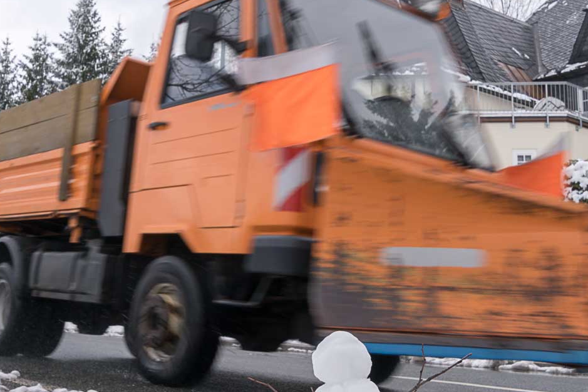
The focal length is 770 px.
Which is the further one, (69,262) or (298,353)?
(298,353)

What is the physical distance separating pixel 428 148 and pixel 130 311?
2.39m

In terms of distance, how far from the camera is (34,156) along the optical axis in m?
6.67

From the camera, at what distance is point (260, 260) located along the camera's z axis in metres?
4.19

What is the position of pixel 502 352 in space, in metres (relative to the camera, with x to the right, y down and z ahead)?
(0.96, 0.72, 3.60)

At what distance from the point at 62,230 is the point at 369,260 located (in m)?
3.78

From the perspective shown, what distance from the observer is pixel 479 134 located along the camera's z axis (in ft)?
17.5

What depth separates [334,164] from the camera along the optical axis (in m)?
3.93

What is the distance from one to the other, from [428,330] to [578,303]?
2.34 feet

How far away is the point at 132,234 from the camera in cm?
533

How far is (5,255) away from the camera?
23.7 ft

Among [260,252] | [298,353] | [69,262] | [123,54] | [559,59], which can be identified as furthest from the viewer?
[123,54]

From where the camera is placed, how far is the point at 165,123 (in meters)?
5.20

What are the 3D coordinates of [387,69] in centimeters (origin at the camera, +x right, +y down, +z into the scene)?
(60, -81, 488)

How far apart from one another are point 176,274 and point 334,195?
151cm

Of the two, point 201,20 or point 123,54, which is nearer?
point 201,20

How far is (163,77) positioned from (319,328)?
2414mm

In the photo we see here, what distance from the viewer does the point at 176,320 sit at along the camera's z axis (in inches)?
197

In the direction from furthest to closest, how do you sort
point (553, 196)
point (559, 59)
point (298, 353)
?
point (559, 59)
point (298, 353)
point (553, 196)

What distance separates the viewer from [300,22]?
186 inches

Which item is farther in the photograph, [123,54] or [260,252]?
[123,54]

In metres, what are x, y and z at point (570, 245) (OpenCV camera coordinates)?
(1.32, 0.23, 3.73)

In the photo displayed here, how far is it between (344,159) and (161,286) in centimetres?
181
